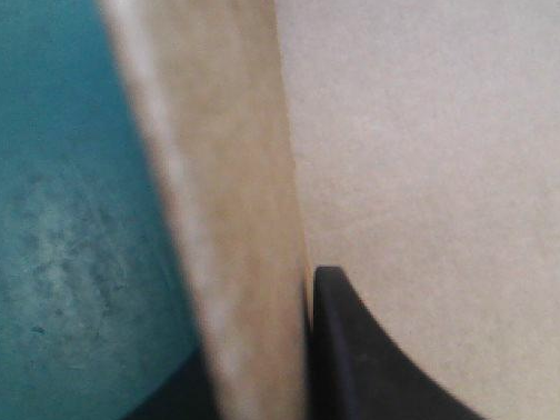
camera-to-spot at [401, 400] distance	7 centimetres
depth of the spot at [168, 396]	7 centimetres
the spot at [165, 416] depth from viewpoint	7 centimetres
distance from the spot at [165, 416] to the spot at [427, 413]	3 centimetres
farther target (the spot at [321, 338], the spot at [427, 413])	the spot at [321, 338]
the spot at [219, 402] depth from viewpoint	7 centimetres
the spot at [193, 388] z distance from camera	8 centimetres
